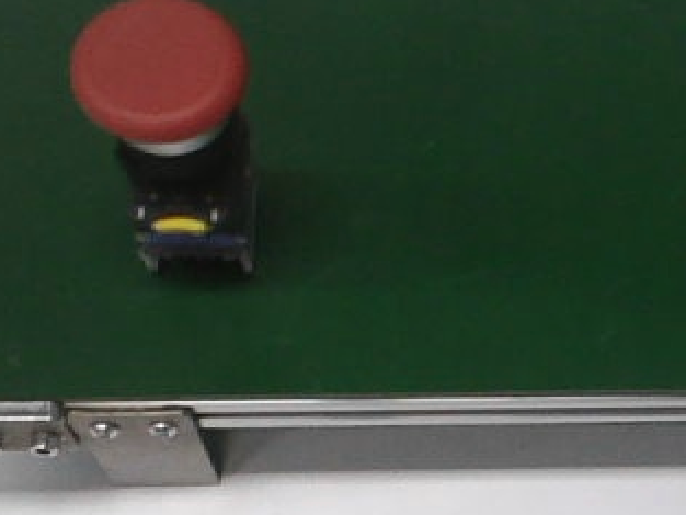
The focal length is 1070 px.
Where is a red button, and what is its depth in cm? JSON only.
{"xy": [158, 62], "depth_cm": 24.3}
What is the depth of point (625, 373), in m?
0.299
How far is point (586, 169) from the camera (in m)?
0.323
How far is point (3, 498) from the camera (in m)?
0.344
